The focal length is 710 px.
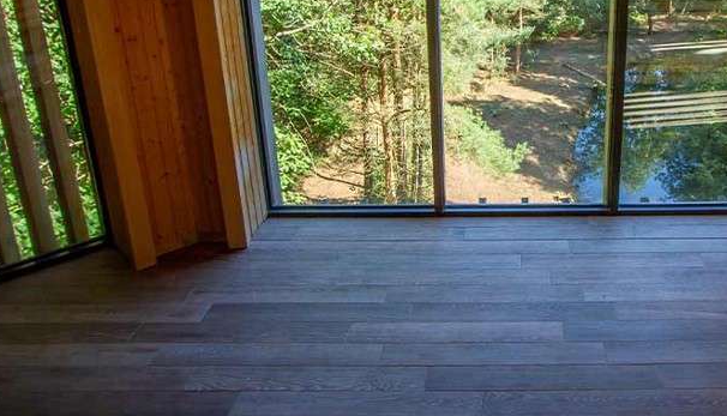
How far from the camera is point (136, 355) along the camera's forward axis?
3262 mm

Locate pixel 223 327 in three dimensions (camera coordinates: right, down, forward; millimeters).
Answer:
(-583, 523, 3387)

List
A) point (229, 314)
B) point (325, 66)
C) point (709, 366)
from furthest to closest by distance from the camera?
point (325, 66), point (229, 314), point (709, 366)

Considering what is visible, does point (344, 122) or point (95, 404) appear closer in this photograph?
point (95, 404)

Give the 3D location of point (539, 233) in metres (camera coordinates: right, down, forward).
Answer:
(1.00, 0.15, 3.93)

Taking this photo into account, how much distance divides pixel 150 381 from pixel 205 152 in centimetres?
136

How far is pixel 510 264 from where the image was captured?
364cm

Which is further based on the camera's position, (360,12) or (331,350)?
(360,12)

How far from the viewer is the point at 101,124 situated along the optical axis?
386 centimetres

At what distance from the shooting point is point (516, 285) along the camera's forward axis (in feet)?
11.3

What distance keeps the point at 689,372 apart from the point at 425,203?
202 centimetres

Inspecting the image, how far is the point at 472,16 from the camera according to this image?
15.1ft

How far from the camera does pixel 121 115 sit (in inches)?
149

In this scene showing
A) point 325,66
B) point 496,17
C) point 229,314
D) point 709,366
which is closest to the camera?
point 709,366

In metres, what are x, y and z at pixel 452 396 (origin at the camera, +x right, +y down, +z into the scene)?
(0.35, 0.72, 2.74)

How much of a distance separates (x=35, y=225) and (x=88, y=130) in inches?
21.7

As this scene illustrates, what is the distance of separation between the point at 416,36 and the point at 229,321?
2.30 m

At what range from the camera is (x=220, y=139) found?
3926mm

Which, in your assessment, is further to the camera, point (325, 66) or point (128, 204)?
point (325, 66)

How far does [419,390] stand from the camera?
2.80m

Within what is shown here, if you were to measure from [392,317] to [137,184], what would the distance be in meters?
1.52

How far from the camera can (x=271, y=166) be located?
4411 millimetres

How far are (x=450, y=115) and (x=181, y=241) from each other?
166 centimetres
